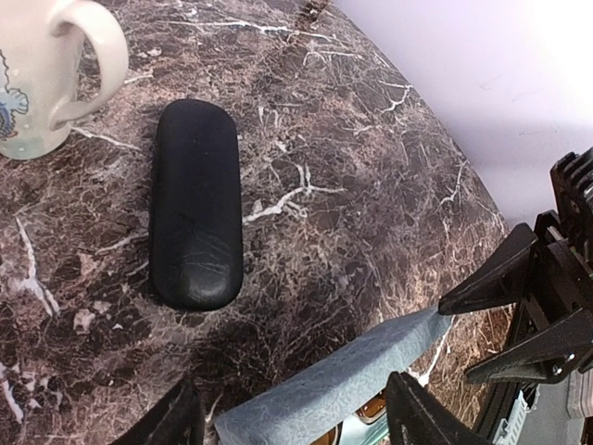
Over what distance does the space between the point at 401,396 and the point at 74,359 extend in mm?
176

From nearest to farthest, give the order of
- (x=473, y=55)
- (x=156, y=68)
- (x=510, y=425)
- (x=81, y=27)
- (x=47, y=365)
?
(x=81, y=27) < (x=47, y=365) < (x=156, y=68) < (x=510, y=425) < (x=473, y=55)

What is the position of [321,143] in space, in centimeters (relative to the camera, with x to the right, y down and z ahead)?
(3.5, -8.5, 32.8)

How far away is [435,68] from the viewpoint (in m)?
0.55

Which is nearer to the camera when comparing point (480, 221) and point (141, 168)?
point (141, 168)

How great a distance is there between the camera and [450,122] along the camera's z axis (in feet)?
1.91

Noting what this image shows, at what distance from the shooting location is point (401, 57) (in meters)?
0.59

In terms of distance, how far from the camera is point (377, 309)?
0.27 metres

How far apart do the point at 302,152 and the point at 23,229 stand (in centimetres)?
25.0

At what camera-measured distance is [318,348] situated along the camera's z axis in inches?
9.04

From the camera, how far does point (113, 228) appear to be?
0.630 feet

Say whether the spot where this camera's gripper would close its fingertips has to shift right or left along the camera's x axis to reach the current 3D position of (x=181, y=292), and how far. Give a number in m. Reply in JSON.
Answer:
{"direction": "left", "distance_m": 0.063}

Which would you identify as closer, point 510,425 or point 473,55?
point 510,425

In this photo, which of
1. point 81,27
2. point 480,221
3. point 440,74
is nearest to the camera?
point 81,27

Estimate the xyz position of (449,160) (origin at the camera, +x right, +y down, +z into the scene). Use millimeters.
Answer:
(269, -105, 477)

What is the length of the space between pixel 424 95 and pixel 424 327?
0.57 metres

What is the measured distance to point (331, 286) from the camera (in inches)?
10.18

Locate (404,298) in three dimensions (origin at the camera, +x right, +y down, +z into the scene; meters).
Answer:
(0.114, 0.074, 0.294)

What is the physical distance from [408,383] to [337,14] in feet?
2.13

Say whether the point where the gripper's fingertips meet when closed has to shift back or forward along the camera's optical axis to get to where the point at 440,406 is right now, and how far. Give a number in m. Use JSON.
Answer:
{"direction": "back", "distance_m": 0.027}

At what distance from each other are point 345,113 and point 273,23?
178mm

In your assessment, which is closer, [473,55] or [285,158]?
[285,158]

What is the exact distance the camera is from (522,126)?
47.9 cm

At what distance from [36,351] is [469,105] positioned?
0.72 meters

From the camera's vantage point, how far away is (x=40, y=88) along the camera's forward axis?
0.13 metres

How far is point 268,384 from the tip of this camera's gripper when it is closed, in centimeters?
12.2

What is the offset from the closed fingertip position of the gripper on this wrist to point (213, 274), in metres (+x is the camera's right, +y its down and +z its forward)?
(-0.046, -0.024, 0.089)
